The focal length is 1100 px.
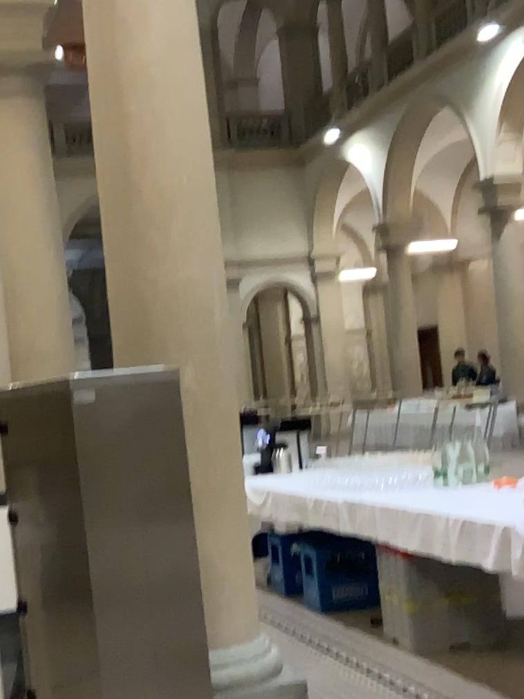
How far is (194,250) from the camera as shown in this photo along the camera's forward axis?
15.7ft

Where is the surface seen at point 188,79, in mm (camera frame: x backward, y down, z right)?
(-4868, -1170, -322)

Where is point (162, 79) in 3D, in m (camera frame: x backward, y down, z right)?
(-4.80, -1.16, -0.43)

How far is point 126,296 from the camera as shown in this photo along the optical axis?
188 inches

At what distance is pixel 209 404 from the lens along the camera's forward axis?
485 centimetres

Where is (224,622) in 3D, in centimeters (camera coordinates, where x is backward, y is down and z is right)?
(-483, 121, -16)

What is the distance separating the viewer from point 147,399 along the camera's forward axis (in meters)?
3.63

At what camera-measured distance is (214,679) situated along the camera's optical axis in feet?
15.0

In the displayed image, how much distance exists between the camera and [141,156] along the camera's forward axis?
476 cm

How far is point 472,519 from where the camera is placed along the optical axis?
4701mm

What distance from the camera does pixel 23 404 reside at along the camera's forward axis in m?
3.74

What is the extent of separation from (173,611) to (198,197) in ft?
6.36

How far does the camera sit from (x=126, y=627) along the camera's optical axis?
3.51 metres
